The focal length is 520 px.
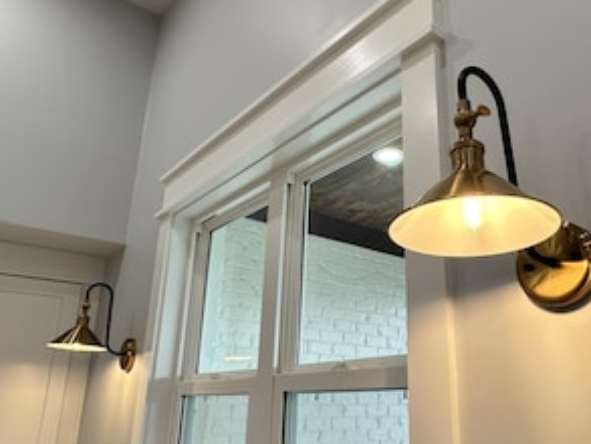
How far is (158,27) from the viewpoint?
2.69 metres

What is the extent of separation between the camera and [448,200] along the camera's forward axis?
55 centimetres

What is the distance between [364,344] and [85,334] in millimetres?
1119

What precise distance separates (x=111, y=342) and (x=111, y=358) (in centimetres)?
8

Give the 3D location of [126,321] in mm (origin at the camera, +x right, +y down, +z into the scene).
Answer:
(-640, 395, 2127)

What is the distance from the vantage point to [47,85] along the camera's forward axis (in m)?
2.33

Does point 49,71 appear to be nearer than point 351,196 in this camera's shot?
No

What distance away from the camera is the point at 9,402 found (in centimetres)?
222

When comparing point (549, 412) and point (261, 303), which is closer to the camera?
point (549, 412)

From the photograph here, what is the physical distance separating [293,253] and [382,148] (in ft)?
1.30

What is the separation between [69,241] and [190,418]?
99 centimetres

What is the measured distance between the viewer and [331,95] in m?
1.21

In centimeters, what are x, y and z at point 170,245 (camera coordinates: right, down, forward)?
(-43, 9, 193)

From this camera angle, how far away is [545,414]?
2.07 feet

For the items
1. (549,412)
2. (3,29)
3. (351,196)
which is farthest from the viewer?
(3,29)

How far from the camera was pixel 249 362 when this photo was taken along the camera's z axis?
1.55 metres

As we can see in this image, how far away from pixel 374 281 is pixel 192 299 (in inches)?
35.3

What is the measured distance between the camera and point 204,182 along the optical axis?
173 centimetres

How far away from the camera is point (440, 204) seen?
599 mm

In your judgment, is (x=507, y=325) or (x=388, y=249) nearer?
(x=507, y=325)

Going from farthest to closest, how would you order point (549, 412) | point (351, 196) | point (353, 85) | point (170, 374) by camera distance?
point (170, 374)
point (351, 196)
point (353, 85)
point (549, 412)

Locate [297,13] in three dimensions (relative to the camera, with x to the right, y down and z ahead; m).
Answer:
(0.02, -0.59, 1.49)

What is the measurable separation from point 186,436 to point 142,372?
0.88 ft
